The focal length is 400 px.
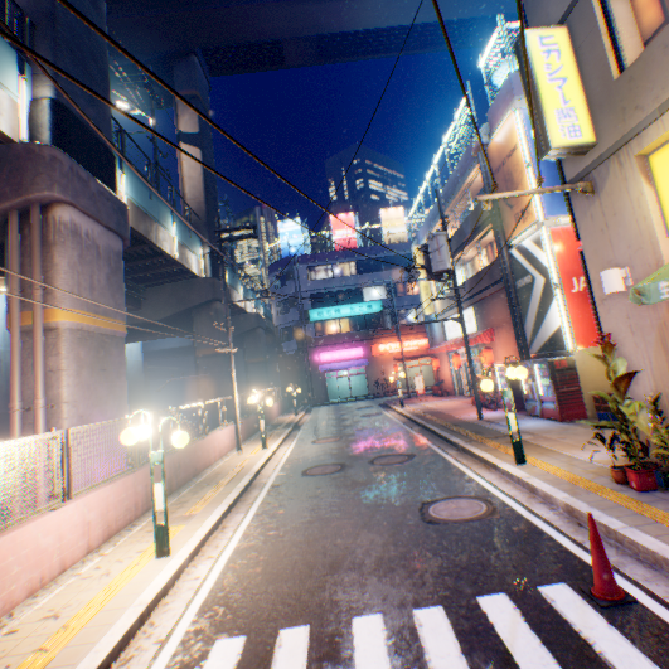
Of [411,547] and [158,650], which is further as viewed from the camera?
[411,547]

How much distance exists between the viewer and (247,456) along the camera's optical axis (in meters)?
15.5

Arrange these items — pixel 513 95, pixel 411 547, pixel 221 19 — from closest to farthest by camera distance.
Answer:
pixel 411 547
pixel 513 95
pixel 221 19

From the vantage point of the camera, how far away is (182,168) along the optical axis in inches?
1019

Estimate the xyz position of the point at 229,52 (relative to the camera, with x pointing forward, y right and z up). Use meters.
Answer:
(27.56, -7.43, 20.14)

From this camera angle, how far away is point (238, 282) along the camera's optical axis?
34.3 meters

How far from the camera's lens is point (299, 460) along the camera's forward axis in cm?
1448

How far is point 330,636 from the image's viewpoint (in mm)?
4568

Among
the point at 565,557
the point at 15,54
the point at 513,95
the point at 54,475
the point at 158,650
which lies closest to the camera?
the point at 158,650

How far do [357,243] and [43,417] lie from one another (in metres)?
38.7

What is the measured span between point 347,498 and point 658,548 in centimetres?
581

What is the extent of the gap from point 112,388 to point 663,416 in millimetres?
12935

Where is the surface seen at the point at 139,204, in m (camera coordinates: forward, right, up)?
(16.50, -8.06, 5.41)

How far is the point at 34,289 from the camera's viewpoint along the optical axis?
32.2 ft

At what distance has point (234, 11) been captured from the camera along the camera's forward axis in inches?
891

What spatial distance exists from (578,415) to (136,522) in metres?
13.1

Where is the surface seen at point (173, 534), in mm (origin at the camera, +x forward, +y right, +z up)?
(7963, -3044, -3761)

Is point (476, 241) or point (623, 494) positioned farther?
point (476, 241)

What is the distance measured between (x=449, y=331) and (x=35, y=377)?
23.6m

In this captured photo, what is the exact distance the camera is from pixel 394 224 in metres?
43.6

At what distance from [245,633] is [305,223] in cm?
4408

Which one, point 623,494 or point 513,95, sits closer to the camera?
point 623,494

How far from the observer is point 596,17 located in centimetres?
661
